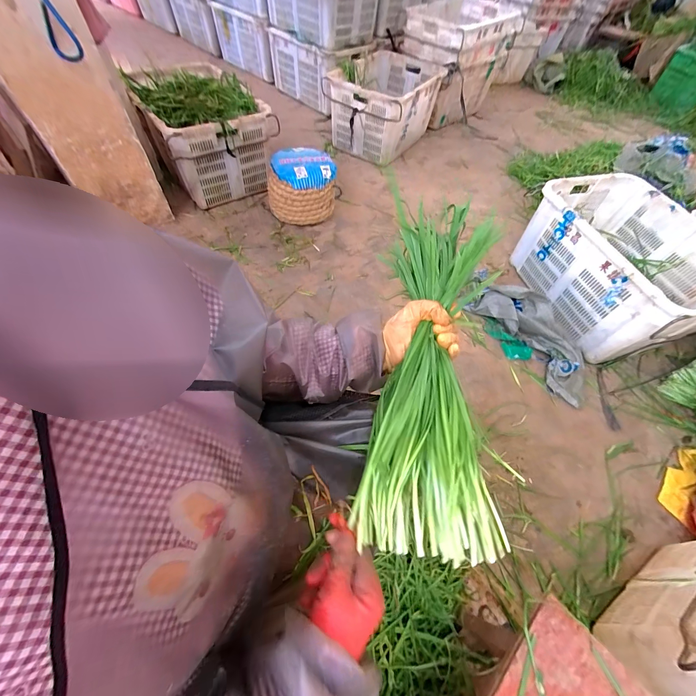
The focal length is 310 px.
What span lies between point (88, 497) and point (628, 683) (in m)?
0.680

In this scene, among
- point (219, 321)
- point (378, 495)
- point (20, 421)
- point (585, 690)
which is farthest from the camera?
point (585, 690)

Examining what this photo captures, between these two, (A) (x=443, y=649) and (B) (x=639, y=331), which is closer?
(A) (x=443, y=649)

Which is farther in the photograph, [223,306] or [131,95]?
[131,95]

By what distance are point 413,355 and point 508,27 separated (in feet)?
8.312

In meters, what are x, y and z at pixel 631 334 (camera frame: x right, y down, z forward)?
(0.931, -0.045, 1.010)

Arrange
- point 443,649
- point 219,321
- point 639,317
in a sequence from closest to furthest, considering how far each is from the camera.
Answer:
point 219,321 → point 443,649 → point 639,317

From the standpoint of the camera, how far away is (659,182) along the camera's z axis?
1.530 metres

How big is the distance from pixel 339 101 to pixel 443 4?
104.6 centimetres

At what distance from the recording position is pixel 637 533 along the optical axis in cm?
90.4

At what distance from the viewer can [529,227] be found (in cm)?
130.7

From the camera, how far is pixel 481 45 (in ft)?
5.771

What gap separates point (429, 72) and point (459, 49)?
18.5cm

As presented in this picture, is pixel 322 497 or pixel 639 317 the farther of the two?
pixel 639 317

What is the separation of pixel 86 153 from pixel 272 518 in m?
1.490

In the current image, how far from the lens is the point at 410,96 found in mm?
1479

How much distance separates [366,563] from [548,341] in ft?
3.808

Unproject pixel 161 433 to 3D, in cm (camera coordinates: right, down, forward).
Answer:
(-13.2, 6.0, 21.8)

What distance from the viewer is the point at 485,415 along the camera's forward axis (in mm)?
1051

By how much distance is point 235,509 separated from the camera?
27.1cm

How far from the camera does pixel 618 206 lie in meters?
1.323

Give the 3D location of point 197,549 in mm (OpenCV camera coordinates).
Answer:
(-114, 153, 233)

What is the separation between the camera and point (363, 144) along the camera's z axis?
1.769 meters
